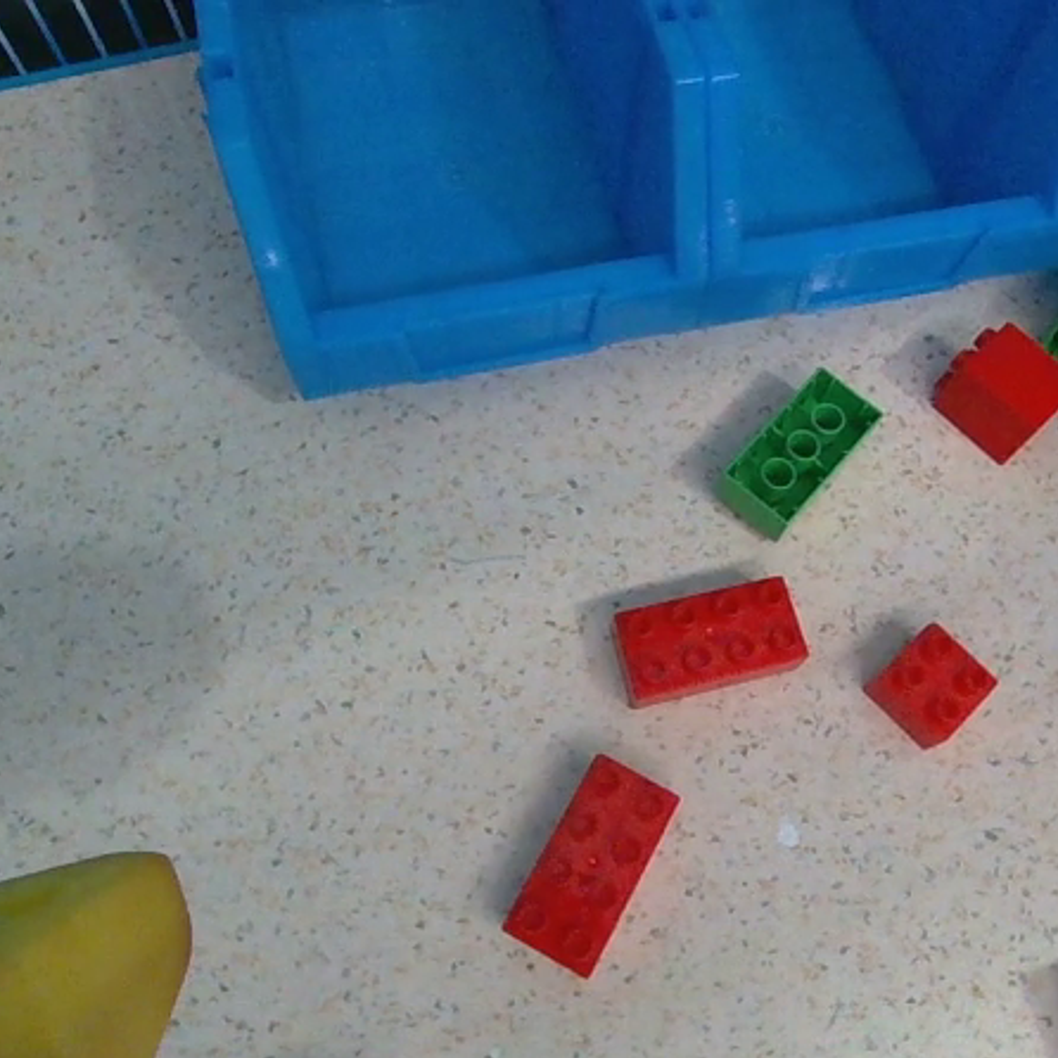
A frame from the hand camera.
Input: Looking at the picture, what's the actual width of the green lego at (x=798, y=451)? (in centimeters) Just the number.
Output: 3.2
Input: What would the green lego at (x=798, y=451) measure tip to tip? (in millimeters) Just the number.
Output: 67
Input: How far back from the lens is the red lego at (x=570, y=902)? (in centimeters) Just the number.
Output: 29.1
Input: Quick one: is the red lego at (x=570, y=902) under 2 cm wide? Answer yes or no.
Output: no
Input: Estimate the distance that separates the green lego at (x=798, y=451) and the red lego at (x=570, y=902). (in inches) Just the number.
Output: 7.3
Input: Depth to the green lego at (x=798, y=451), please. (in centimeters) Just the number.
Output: 35.9
